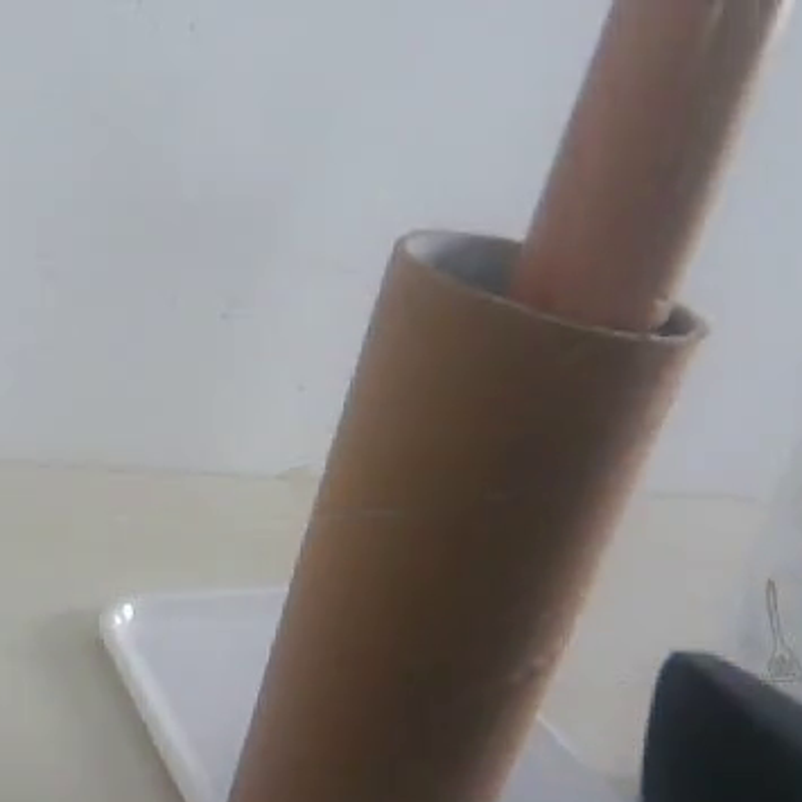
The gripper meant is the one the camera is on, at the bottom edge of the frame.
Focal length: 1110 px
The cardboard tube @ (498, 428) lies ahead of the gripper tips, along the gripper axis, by 5.4cm.
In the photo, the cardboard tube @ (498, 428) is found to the right of the gripper.
